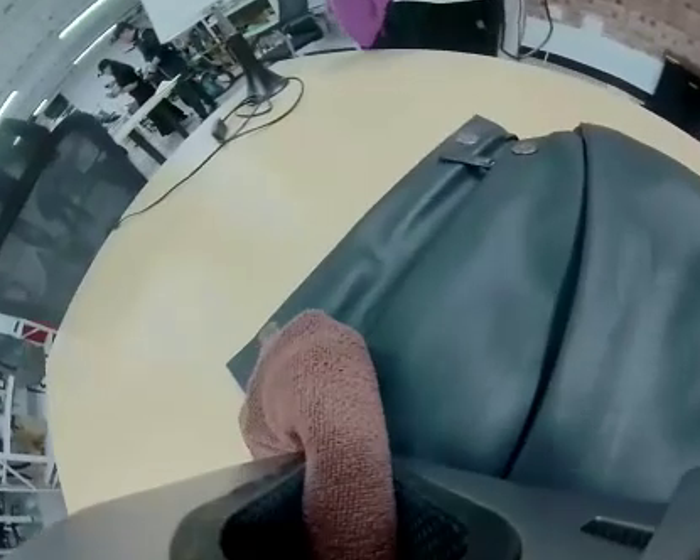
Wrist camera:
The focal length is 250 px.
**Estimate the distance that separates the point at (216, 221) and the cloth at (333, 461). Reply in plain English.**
Best guess: 31.0 centimeters.

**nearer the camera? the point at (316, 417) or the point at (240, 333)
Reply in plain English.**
The point at (316, 417), I think.

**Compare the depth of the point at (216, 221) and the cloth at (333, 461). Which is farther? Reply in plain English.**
Farther: the point at (216, 221)

